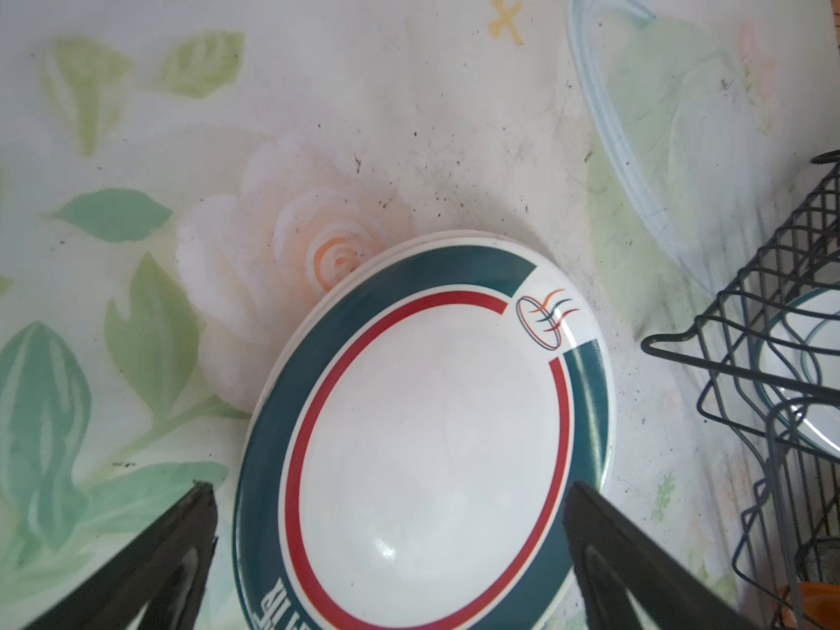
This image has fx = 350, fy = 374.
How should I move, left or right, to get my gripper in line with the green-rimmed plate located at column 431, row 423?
right
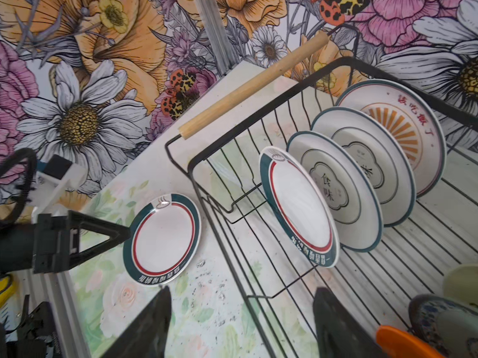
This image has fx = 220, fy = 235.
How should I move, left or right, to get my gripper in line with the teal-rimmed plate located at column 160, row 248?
left
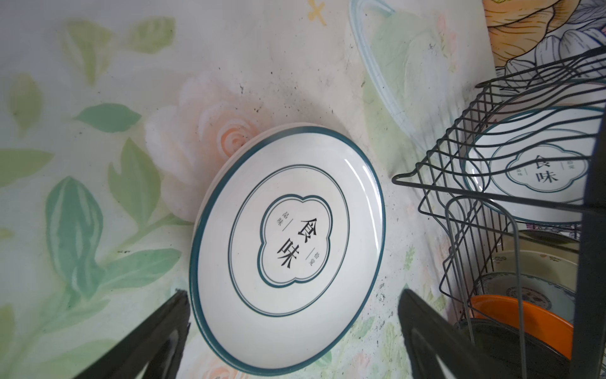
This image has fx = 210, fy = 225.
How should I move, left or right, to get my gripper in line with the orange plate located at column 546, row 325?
right
